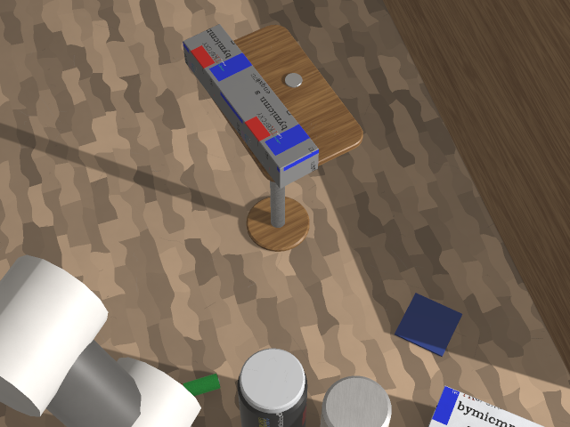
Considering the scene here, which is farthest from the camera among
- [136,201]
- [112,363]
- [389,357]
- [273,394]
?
[136,201]

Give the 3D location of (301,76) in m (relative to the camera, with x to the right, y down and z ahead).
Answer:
(0.018, -0.150, 1.117)

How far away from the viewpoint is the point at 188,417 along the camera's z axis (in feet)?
3.411

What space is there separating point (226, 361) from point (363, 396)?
0.208m

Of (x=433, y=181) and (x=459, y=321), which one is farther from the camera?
(x=433, y=181)

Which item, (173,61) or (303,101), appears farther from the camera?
(173,61)

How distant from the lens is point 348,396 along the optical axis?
1.093 metres

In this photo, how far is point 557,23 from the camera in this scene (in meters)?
1.463

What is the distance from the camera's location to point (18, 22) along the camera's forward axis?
151.2 centimetres

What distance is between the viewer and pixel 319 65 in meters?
1.469

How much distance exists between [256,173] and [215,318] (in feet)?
0.725

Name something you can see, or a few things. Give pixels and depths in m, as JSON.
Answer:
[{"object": "coin", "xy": [293, 80], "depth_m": 1.111}, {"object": "jar", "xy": [272, 390], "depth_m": 1.064}]

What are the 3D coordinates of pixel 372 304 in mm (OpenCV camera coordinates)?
(109, 113, 1271)

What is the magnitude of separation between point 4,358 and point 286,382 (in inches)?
12.14

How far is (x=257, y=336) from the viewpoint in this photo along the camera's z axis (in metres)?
1.249

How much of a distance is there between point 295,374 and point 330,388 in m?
0.050

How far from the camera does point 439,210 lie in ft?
4.405

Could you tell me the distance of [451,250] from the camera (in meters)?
1.311
